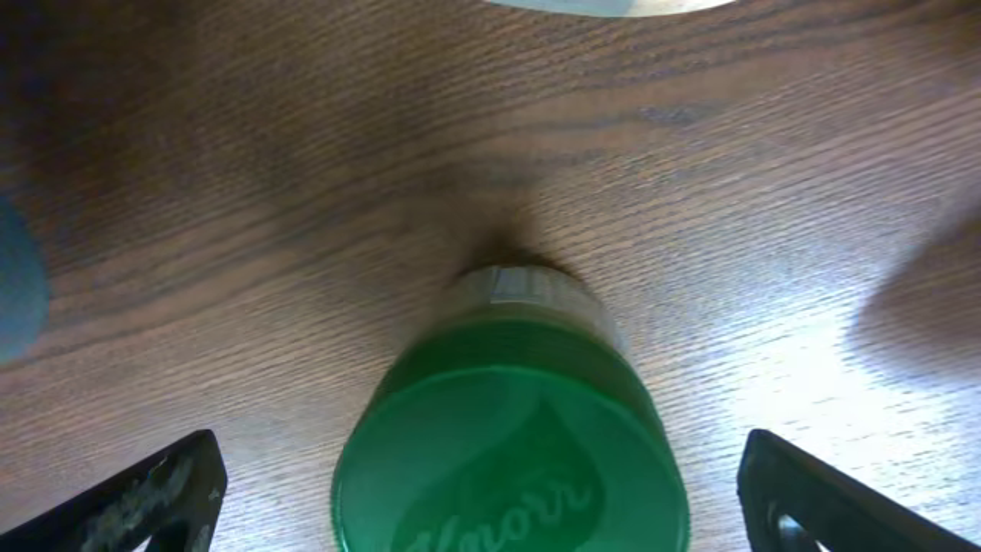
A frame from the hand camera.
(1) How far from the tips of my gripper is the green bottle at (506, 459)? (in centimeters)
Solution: The fingertips are 1.1 cm from the green bottle at (506, 459).
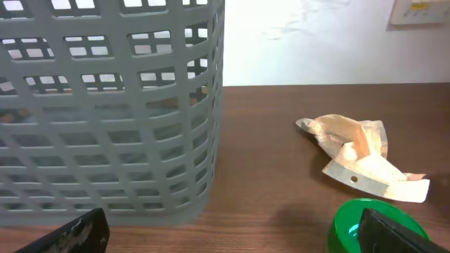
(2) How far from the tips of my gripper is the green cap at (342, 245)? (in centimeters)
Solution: The fingertips are 11.4 cm from the green cap at (342, 245).
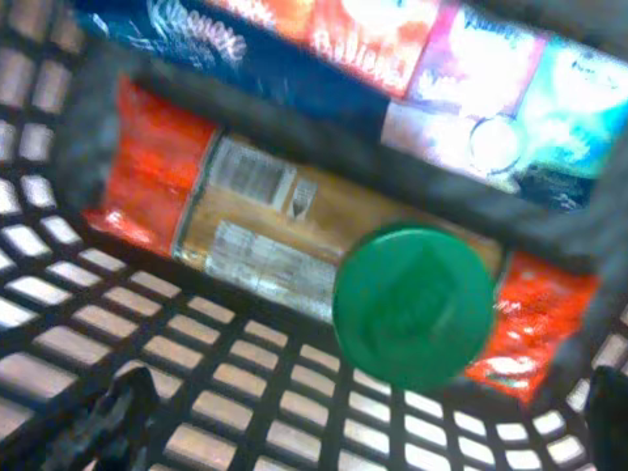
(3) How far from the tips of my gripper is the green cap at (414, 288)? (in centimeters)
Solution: The fingertips are 7.0 cm from the green cap at (414, 288).
